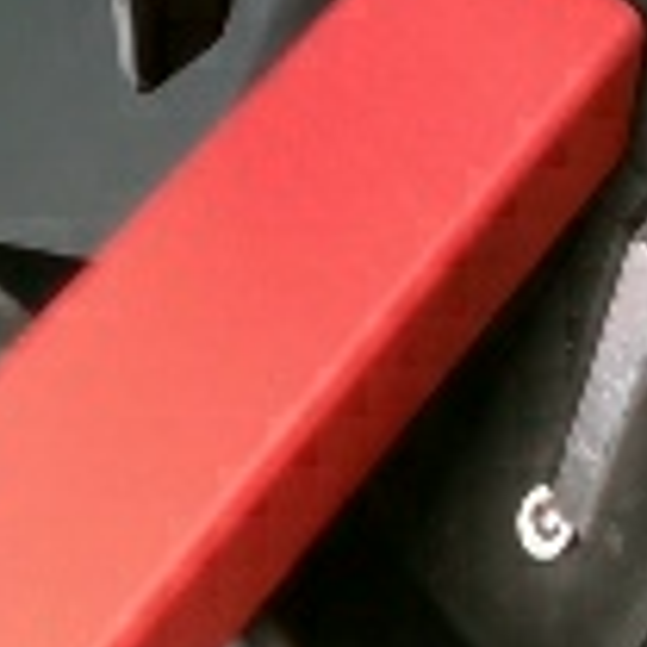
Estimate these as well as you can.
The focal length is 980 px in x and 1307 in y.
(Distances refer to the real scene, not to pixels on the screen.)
### What's the as-the-crow-flies distance from the spot at pixel (295, 457) to the spot at pixel (9, 102)?
168 mm.

### What's the as-the-crow-flies distance from the spot at pixel (158, 158) to the spot at pixel (619, 77)?
121 mm.

### What's the as-the-crow-flies distance from the spot at pixel (314, 177) to the spot at pixel (395, 214)?
13 mm.

